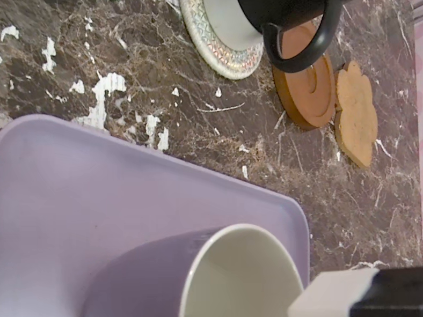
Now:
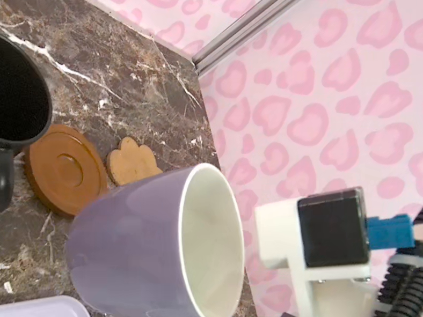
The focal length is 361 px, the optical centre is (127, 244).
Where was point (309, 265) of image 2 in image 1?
moved
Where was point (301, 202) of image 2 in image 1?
moved
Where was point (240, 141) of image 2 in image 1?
out of view
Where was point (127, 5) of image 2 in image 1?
out of view
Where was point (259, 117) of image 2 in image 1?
out of view
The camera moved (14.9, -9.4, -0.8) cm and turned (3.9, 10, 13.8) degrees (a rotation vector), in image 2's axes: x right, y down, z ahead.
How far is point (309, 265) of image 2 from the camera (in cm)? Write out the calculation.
Same point in image 1: it moved, so can't triangulate
Depth by eye ≈ 16.8 cm
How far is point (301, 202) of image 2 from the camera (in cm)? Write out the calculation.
Same point in image 1: it moved, so can't triangulate
Depth by eye ≈ 16.9 cm
